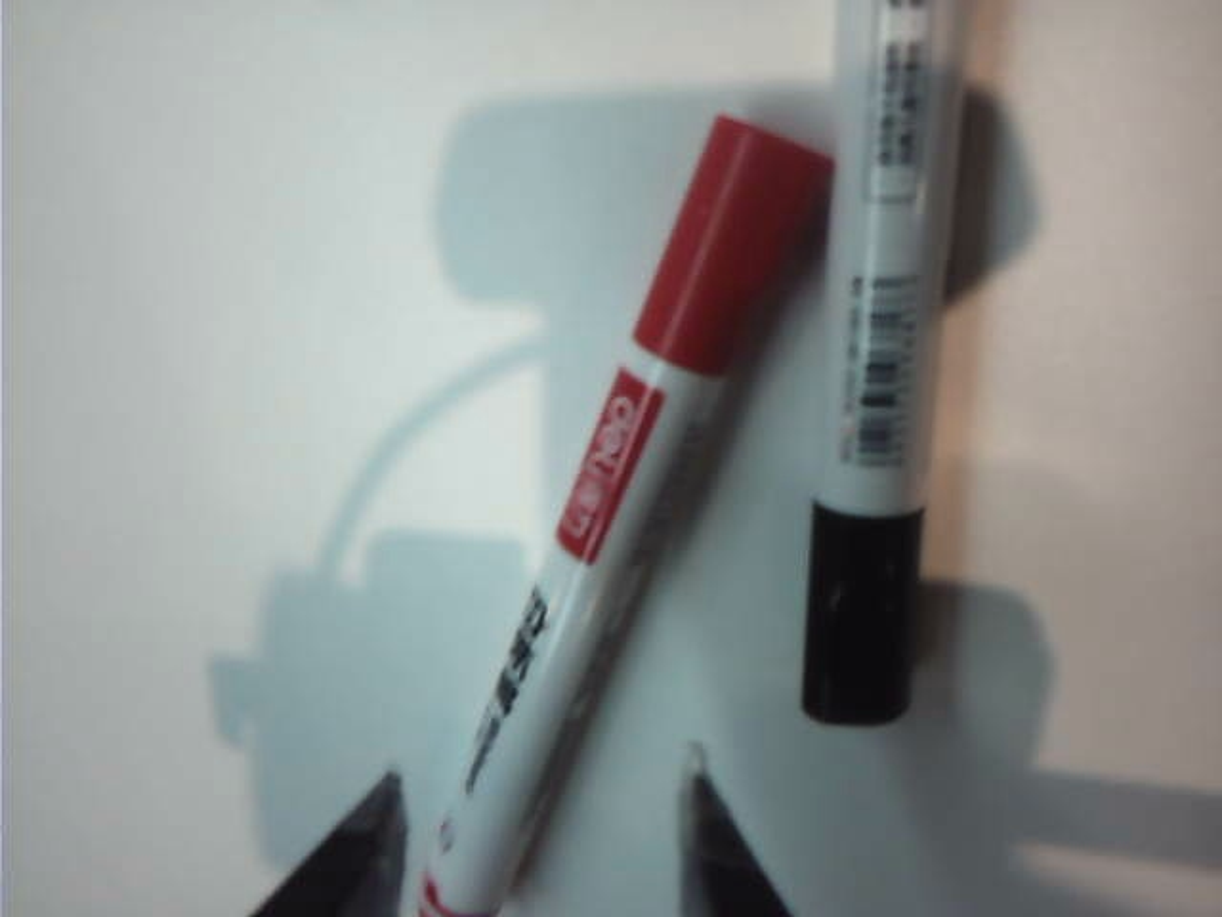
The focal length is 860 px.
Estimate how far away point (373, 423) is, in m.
0.149
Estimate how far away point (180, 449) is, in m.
0.162
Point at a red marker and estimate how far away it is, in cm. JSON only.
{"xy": [631, 480], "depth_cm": 12.1}
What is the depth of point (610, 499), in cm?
12.3
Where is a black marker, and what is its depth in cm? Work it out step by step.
Pixel: (869, 383)
Edge pixels: (827, 359), (931, 365)
Apparent size = sqrt((931 - 827)^2 + (365 - 359)^2) = 104 px
True size: about 1.3 cm
Depth = focal length * true size / apparent size = 860 * 1.3 / 104 = 10.8 cm
